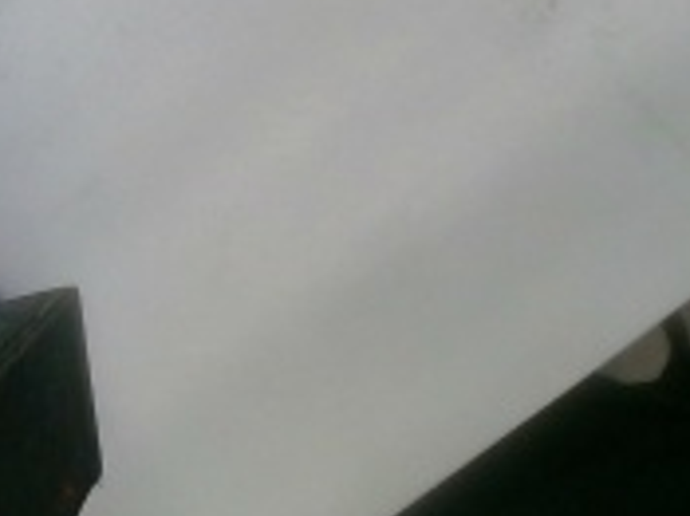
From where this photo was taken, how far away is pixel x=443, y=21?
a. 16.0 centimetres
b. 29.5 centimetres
b
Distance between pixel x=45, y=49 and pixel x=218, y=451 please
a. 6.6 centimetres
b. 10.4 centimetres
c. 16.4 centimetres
c
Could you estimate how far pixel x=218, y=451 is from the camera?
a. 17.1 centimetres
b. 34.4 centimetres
b
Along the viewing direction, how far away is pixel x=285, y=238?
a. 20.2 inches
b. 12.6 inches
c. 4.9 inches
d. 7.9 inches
b
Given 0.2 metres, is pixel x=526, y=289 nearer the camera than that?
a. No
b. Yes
a
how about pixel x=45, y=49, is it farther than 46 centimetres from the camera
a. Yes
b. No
b
